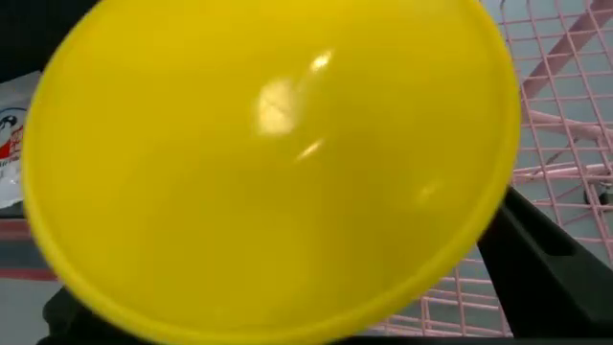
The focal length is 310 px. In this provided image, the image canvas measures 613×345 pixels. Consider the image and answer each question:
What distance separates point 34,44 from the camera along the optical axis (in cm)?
54.1

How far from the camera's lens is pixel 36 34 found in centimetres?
52.0

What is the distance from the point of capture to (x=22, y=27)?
0.509 meters
